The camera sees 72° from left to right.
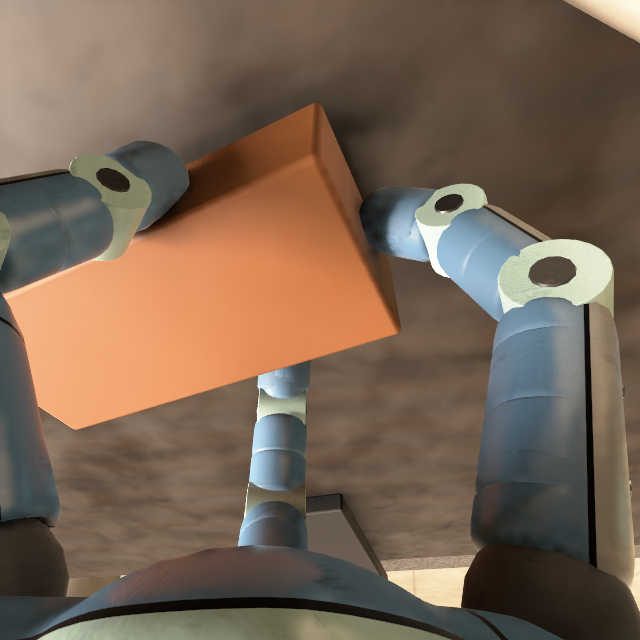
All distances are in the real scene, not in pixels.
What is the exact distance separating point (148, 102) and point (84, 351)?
0.08 metres

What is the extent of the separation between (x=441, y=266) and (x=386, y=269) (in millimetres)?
38

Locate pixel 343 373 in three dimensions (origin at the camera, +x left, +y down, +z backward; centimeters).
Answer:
(-1.3, 2.9, -23.6)

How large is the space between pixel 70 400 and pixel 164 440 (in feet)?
0.45

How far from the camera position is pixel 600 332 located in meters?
0.07

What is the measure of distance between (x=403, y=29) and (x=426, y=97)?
2.1cm

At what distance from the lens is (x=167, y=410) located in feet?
0.85

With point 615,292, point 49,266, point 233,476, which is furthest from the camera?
point 233,476

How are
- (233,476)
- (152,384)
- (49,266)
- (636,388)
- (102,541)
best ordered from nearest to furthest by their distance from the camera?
1. (49,266)
2. (152,384)
3. (636,388)
4. (233,476)
5. (102,541)

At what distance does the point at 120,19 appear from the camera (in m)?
0.12

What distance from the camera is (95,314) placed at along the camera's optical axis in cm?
12.6

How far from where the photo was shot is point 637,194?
16.3 centimetres

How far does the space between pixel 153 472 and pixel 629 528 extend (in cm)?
31.5

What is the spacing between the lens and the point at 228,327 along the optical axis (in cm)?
12.9

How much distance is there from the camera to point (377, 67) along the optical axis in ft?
0.44

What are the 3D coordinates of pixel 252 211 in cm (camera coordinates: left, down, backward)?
(1.6, -2.5, -10.2)

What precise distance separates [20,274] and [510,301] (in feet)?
0.27

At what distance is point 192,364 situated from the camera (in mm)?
140

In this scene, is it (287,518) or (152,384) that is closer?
(287,518)

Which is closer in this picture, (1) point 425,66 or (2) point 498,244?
(2) point 498,244

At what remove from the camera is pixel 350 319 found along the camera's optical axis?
4.97 inches

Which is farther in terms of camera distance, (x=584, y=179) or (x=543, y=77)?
(x=584, y=179)

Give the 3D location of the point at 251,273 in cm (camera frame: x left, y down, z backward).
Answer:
(1.8, -1.2, -11.5)
